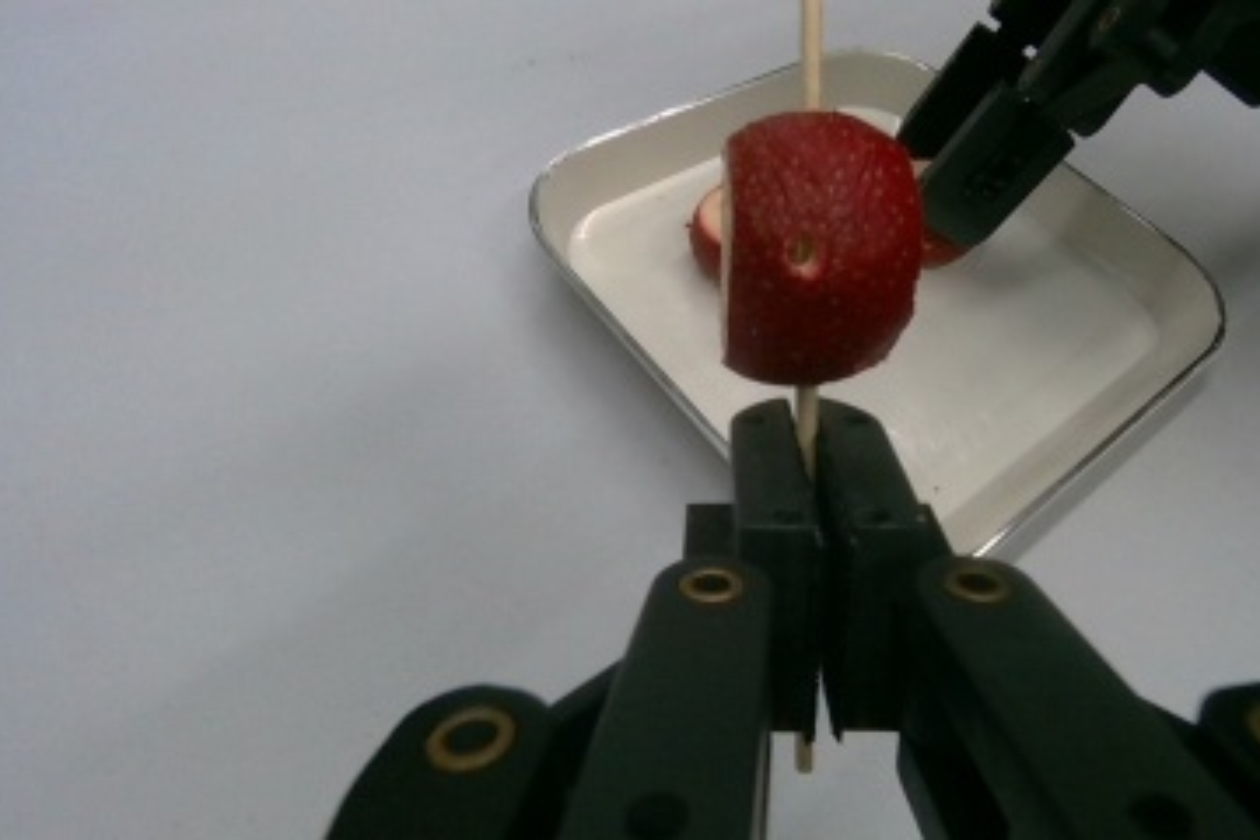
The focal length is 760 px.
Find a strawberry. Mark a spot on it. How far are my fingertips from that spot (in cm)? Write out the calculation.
Where the fingertips would meet: at (786, 470), depth ≈ 11.4 cm
Strawberry: at (820, 260), depth ≈ 8.1 cm
Forward = object depth − fingertip depth = 8.1 − 11.4 = -3.3 cm
Right of the fingertips ≈ 0.1 cm
Down from the fingertips ≈ -2.4 cm
Distance = √(forward² + right² + down²) = √((-3.3)² + 0.1² + (-2.4)²) = 4.1 cm
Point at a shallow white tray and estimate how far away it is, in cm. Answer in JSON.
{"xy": [1062, 330], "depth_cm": 21.5}
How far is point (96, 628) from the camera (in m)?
0.146
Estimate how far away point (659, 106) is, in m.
0.255
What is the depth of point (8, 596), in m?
0.148
